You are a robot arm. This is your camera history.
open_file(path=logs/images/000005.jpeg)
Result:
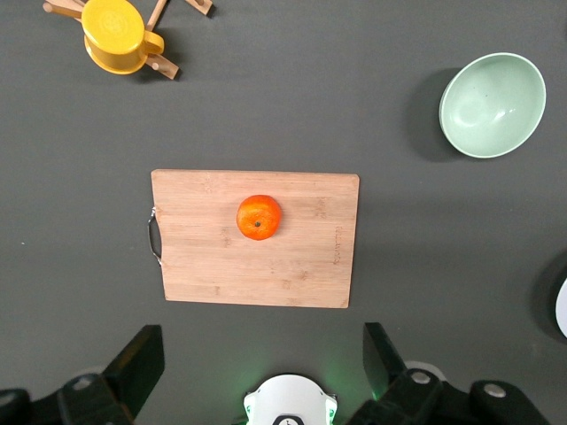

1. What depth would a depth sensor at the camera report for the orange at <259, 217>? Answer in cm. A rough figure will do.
About 50 centimetres.
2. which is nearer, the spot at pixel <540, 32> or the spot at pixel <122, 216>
The spot at pixel <540, 32> is closer to the camera.
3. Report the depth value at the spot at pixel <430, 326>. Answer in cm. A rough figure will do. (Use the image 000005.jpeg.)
62 centimetres, roughly.
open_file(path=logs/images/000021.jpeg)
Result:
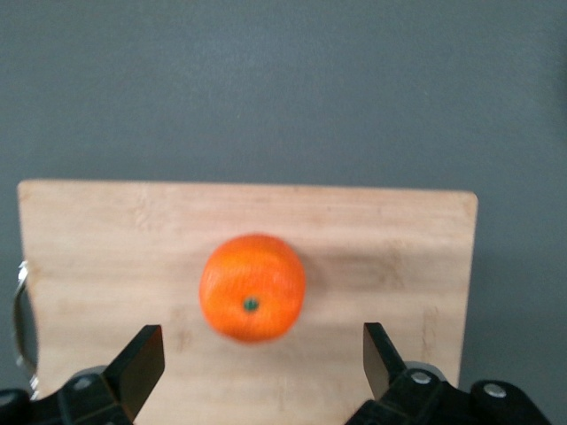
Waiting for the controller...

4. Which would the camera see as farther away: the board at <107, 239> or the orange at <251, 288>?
The board lies farther out.
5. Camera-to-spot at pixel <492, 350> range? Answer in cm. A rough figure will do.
27 centimetres.
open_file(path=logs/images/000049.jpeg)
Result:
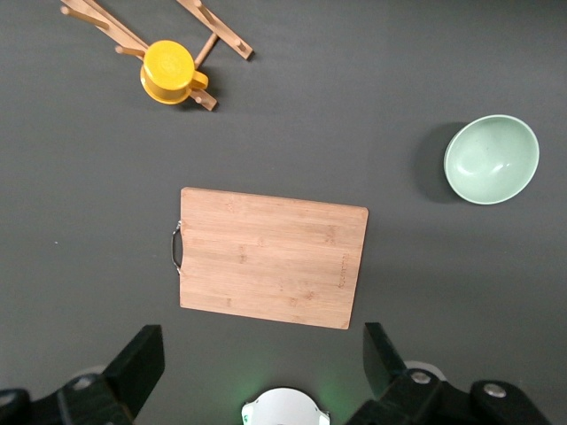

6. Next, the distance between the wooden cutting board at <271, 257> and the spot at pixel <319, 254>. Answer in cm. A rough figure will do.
My estimate is 9 centimetres.
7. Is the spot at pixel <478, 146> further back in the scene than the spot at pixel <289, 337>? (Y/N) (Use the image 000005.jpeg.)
N.
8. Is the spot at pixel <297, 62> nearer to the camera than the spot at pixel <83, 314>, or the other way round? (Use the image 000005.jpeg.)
The spot at pixel <297, 62>, I think.
